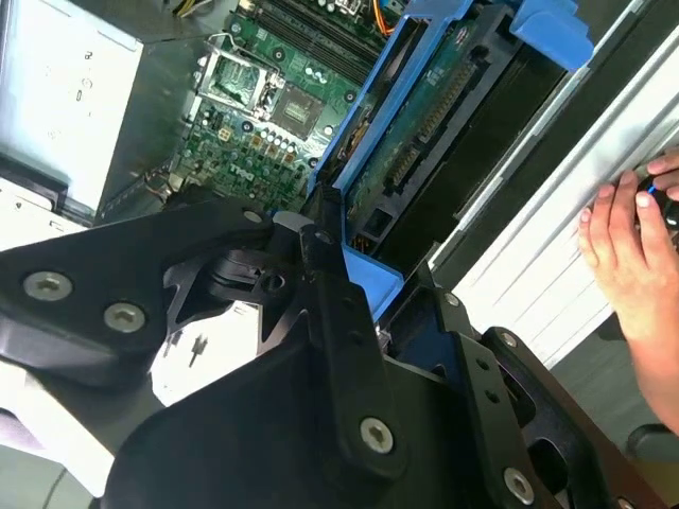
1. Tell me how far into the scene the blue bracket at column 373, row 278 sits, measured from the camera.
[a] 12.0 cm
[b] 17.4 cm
a
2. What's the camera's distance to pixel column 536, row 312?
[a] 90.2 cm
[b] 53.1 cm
b
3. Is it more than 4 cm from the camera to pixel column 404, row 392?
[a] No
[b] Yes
b
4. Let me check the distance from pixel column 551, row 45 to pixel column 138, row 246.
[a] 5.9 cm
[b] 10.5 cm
b
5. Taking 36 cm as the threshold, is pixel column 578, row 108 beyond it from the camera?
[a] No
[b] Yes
a
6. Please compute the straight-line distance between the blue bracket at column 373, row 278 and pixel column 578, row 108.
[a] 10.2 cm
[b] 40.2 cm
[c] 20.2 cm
c
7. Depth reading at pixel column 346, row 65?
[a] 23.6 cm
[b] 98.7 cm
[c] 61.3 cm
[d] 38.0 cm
d
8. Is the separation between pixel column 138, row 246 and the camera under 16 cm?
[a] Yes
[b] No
a
